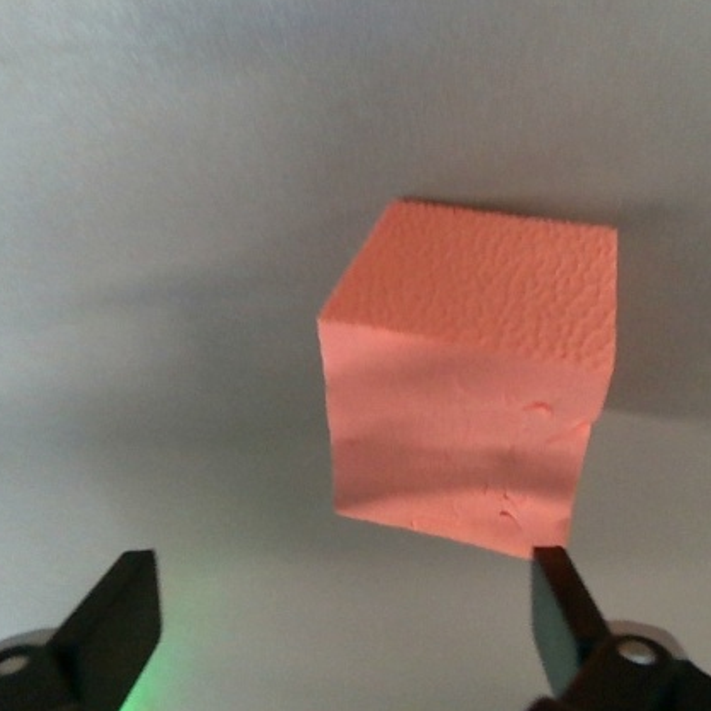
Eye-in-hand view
1. open gripper how much for the orange block in mm? Write numbers in words.
fifty-eight millimetres
2. wondering how long the orange block is
(in mm) Write numbers in words.
eighty-one millimetres
3. Depth reading at the orange block in mm? Write numbers in words.
one hundred thirty-three millimetres
